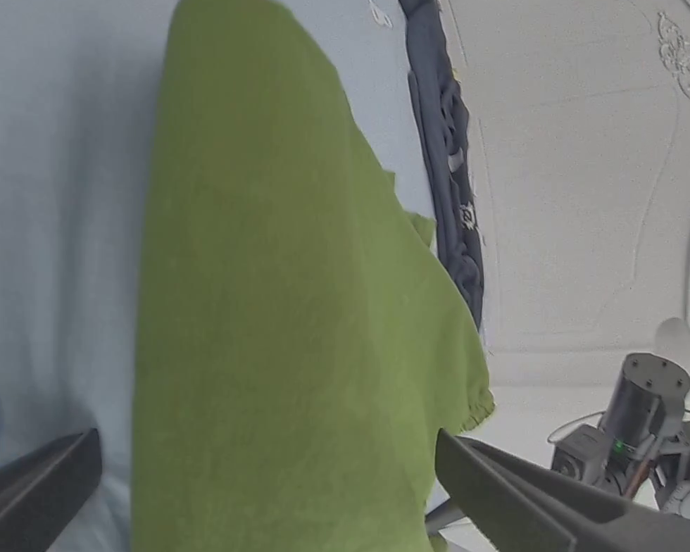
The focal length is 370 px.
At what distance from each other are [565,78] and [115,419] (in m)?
0.984

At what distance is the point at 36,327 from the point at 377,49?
34.8 centimetres

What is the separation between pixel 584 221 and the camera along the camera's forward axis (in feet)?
2.396

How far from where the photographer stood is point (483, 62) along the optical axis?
31.83 inches

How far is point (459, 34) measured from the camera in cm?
83.1

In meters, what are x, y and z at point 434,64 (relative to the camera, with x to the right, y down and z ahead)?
(0.152, -0.327, 0.527)

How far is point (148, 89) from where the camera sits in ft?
0.301

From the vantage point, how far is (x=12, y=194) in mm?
57

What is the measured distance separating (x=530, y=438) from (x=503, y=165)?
619mm

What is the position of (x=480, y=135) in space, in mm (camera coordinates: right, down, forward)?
(326, -323, 820)

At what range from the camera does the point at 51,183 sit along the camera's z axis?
0.066 m

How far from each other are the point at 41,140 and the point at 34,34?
0.030 m

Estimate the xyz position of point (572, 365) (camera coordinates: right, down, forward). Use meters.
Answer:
(0.502, 0.194, 0.746)

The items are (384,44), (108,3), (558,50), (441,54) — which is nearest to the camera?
(108,3)

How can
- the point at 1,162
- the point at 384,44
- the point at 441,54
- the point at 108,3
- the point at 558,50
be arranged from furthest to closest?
1. the point at 558,50
2. the point at 441,54
3. the point at 384,44
4. the point at 108,3
5. the point at 1,162

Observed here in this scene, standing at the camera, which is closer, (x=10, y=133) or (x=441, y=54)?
(x=10, y=133)

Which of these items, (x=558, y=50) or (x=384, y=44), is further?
(x=558, y=50)

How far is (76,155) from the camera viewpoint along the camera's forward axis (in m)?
0.072

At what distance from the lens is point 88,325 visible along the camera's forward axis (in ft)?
0.243

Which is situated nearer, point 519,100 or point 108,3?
point 108,3

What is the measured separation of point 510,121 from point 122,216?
89.9cm

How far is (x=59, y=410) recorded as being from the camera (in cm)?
6.5

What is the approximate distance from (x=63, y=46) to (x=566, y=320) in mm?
889
